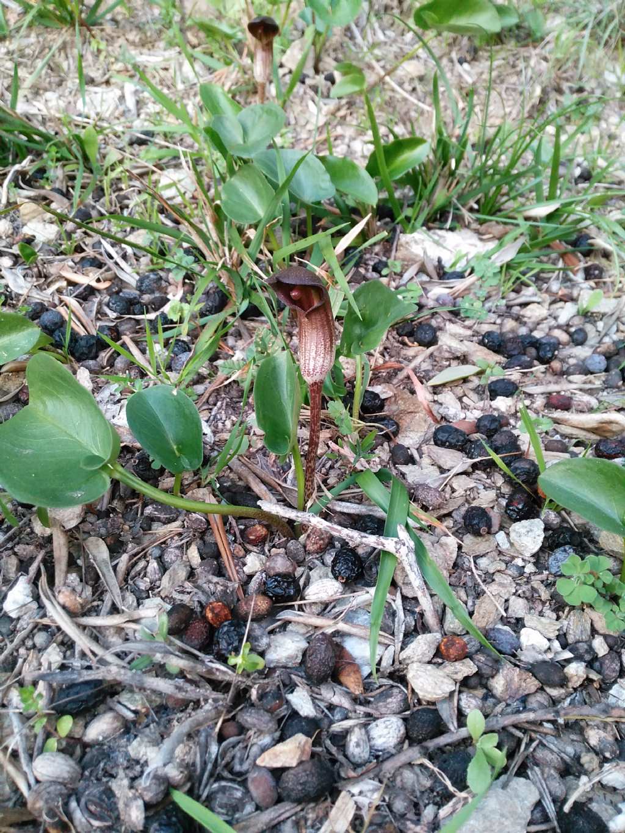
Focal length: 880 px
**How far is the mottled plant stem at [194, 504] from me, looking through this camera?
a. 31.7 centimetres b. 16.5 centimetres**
a

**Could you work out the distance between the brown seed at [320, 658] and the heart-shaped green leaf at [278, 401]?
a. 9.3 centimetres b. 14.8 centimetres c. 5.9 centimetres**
a

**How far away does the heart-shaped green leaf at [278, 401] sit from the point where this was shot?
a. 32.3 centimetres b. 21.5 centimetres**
a

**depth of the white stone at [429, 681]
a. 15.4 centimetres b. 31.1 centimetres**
b

